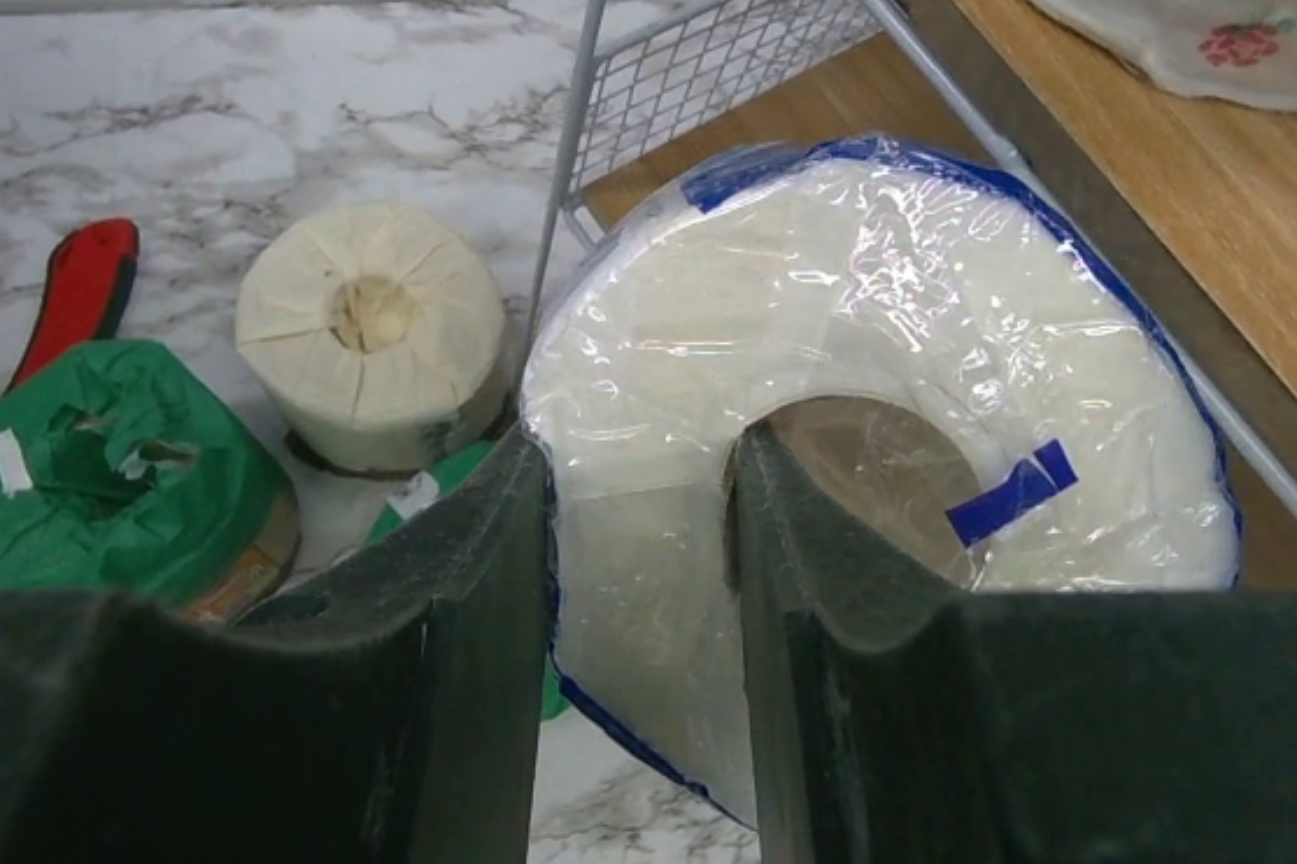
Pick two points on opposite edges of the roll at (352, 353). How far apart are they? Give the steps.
True size ≈ 10.8 cm
Edge pixels: (275, 405), (484, 265)
Size in pixels = √((484 - 275)² + (405 - 265)²) = 252 px
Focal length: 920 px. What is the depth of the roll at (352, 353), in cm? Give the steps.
Distance from the camera = focal length × true size / size in pixels = 920 × 10.8 / 252 = 39.4 cm
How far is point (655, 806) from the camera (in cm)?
45.8
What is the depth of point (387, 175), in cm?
55.6
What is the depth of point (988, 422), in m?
0.13
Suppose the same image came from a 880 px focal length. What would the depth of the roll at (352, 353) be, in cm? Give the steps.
Distance from the camera = focal length × true size / size in pixels = 880 × 10.8 / 252 = 37.7 cm
